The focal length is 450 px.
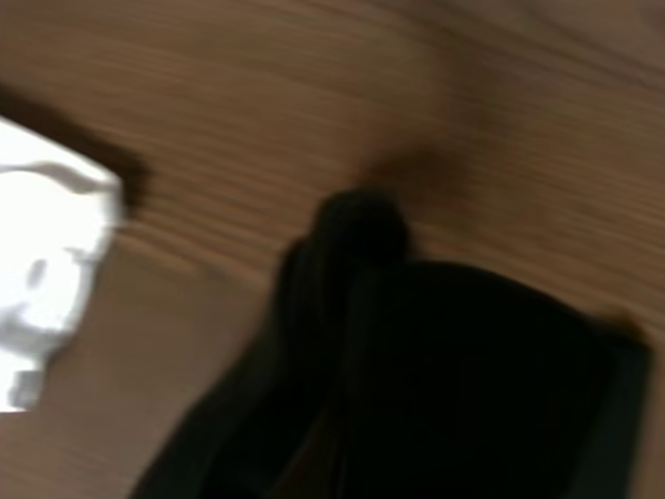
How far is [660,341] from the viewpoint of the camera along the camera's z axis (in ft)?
0.86

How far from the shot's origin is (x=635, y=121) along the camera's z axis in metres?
0.28

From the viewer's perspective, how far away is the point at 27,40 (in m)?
0.33

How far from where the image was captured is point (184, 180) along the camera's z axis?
0.30m

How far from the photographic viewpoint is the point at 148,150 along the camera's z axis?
0.31 metres

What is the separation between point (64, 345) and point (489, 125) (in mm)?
309

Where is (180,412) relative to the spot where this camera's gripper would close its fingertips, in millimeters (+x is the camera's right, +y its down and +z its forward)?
(-98, 66, 187)

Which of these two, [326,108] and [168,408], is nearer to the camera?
[168,408]

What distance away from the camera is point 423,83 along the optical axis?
300 mm

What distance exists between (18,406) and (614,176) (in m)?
0.40

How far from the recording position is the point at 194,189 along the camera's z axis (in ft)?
0.99

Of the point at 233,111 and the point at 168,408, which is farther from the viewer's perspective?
the point at 233,111

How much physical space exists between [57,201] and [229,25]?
6.43 inches

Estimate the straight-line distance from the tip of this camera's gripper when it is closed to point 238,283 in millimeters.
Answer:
206

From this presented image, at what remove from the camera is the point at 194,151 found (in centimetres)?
30.7

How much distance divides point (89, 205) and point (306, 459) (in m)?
0.25

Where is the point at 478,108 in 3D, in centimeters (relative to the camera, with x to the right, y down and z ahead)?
(9.8, -9.4, 29.4)

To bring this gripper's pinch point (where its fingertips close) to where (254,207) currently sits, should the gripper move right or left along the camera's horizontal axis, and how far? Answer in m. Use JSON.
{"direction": "left", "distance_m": 0.056}

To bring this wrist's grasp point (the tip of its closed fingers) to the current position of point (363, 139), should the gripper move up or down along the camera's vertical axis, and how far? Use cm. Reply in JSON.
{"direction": "up", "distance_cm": 10.7}

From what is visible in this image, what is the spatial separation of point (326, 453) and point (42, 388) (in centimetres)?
29.4

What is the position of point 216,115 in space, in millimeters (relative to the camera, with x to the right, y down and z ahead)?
(-78, -90, 309)

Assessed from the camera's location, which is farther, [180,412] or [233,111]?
[233,111]

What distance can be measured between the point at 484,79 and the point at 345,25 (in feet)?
0.34

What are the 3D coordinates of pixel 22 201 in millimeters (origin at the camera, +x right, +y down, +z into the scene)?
(-179, -28, 271)

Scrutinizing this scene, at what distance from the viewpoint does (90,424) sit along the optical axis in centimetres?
28.6
